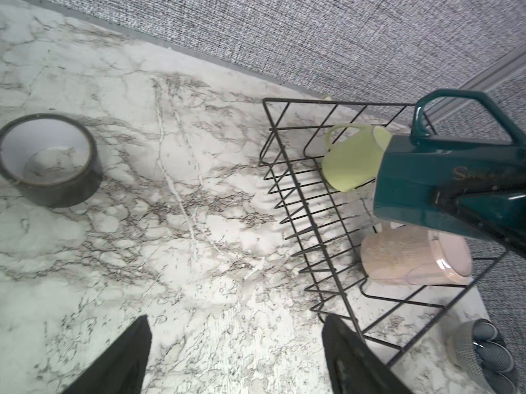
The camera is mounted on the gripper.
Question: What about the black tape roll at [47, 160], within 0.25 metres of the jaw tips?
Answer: No.

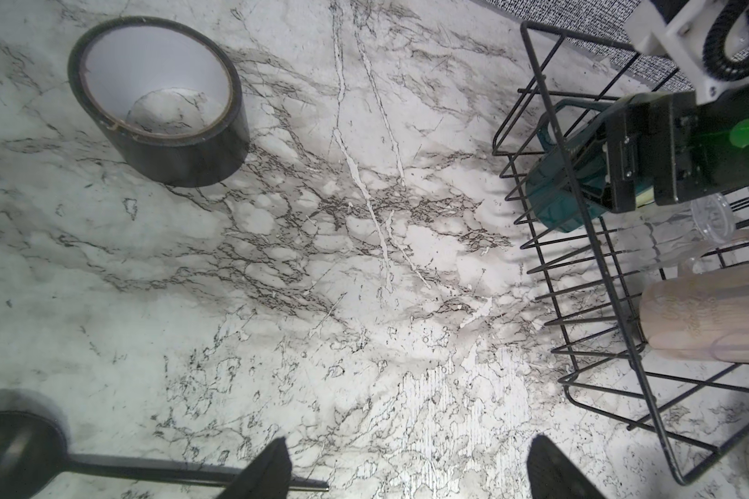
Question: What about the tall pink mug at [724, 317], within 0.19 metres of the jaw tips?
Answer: No.

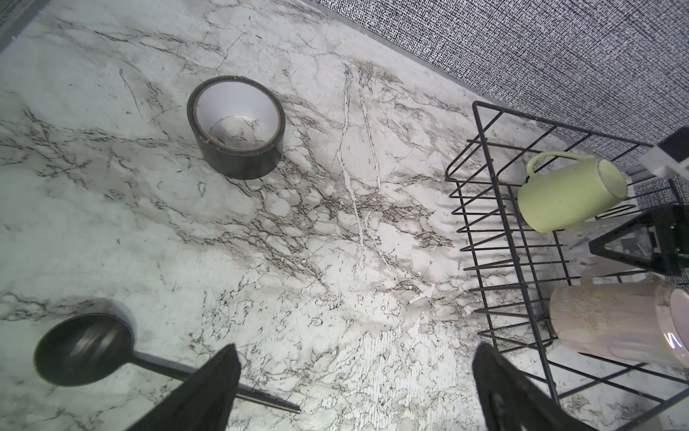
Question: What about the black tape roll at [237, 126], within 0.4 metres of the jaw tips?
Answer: Yes.

